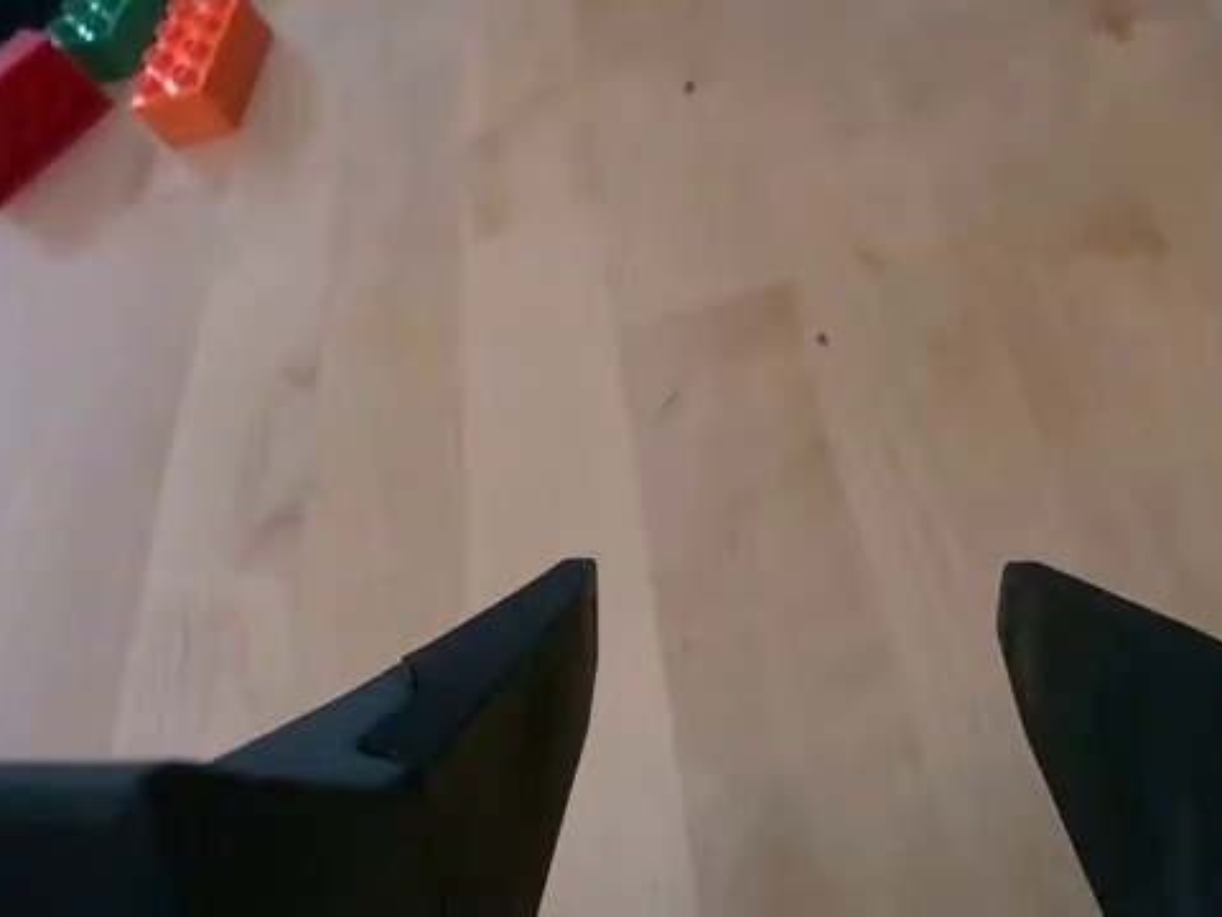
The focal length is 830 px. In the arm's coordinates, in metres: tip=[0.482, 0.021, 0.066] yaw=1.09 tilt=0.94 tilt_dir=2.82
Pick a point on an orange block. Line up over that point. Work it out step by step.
Orange block: pixel (204, 54)
Where the gripper would land: (854, 739)
Offset right in the picture ≈ -0.222 m
Offset up in the picture ≈ 0.261 m
Picture right, in the arm's axes = (cos(yaw), sin(yaw)) = (cos(1.09), sin(1.09)) = (0.462, 0.887)
Picture up, in the arm's axes = (-sin(yaw), cos(yaw)) = (-0.887, 0.462)
Move = offset right × picture right + offset up × picture up = -0.222 × (0.462, 0.887) + 0.261 × (-0.887, 0.462) = (-0.334, -0.076) m
New position = tip + move = (0.482, 0.021) + (-0.334, -0.076) = (0.148, -0.055) m
Distance to move = √((-0.334)² + (-0.076)²) = 0.343 m
Lined up already (within 0.02 m)? 0.343 ≥ 0.02, so no
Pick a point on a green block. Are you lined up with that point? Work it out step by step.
Green block: pixel (103, 39)
Where the gripper would land: (854, 739)
Offset right in the picture ≈ -0.282 m
Offset up in the picture ≈ 0.293 m
Picture right, in the arm's axes = (cos(yaw), sin(yaw)) = (cos(1.09), sin(1.09)) = (0.462, 0.887)
Picture up, in the arm's axes = (-sin(yaw), cos(yaw)) = (-0.887, 0.462)
Move = offset right × picture right + offset up × picture up = -0.282 × (0.462, 0.887) + 0.293 × (-0.887, 0.462) = (-0.390, -0.115) m
New position = tip + move = (0.482, 0.021) + (-0.390, -0.115) = (0.092, -0.094) m
Distance to move = √((-0.390)² + (-0.115)²) = 0.407 m
Lined up (within 0.02 m)? 0.407 ≥ 0.02, so no
